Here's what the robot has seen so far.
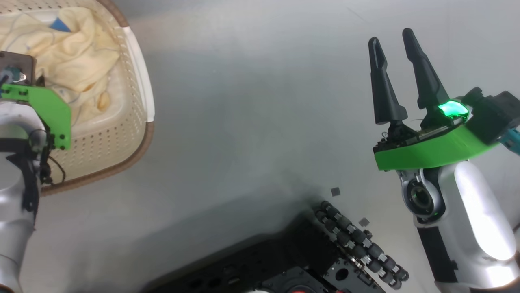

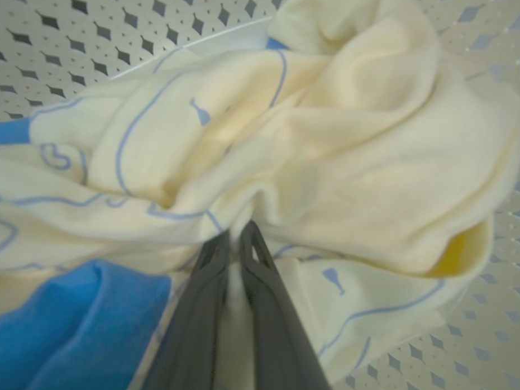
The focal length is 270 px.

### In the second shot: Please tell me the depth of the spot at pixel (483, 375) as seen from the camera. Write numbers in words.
Seventeen centimetres.

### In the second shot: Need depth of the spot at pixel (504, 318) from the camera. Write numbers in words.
Sixteen centimetres.

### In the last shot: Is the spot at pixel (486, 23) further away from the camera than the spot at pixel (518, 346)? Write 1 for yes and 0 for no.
0

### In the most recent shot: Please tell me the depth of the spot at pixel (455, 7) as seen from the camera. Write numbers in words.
Thirteen centimetres.

